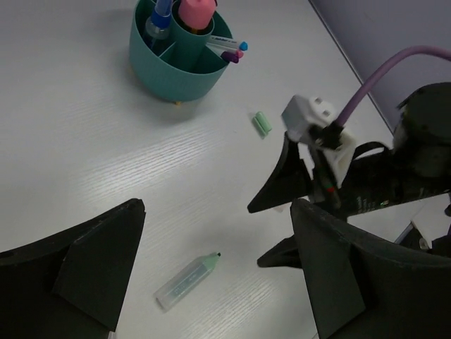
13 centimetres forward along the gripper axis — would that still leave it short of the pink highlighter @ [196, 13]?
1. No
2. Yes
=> 2. Yes
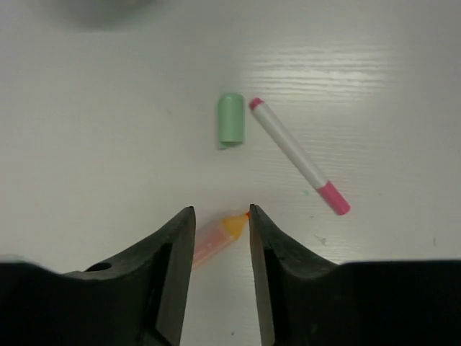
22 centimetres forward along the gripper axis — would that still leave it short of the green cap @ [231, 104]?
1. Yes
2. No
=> 2. No
